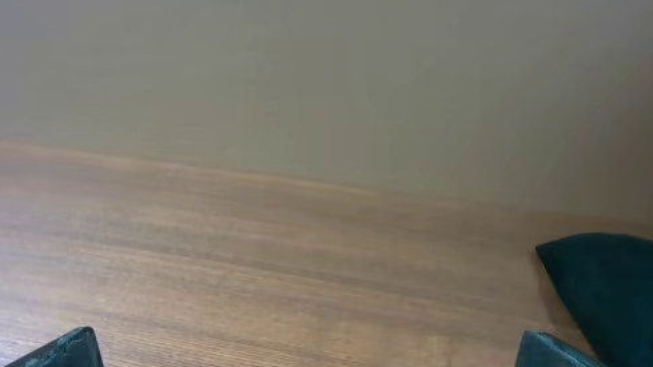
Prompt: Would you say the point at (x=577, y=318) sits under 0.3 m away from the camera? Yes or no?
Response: no

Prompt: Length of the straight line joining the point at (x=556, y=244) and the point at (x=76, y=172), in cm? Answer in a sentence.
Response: The 3D distance between the point at (x=556, y=244) and the point at (x=76, y=172) comes to 62 cm.

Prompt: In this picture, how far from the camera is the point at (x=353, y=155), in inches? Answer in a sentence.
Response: Looking through the camera, the point at (x=353, y=155) is about 24 in away.

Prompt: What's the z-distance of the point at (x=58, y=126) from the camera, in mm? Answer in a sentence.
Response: The camera sees the point at (x=58, y=126) at a depth of 665 mm.

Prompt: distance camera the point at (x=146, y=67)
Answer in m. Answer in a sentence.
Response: The point at (x=146, y=67) lies at roughly 0.60 m from the camera.

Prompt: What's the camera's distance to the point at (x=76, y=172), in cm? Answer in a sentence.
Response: The estimated depth of the point at (x=76, y=172) from the camera is 60 cm.

